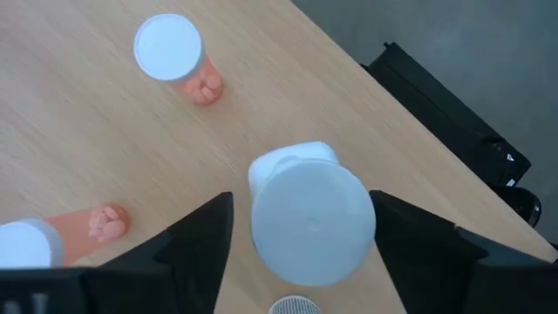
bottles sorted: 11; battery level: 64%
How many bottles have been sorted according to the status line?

11 bottles

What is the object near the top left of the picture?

It is a small orange see-through bottle with a white lid and pills inside.

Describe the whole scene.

A black gripper is around a white-topped container above a light wooden surface. Two orange see-through bottles with white caps and pinkish pills are on the left side. A black object lies beyond the edge of the wood at the upper right, against a grey background.

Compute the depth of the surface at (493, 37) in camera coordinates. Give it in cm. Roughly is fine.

89

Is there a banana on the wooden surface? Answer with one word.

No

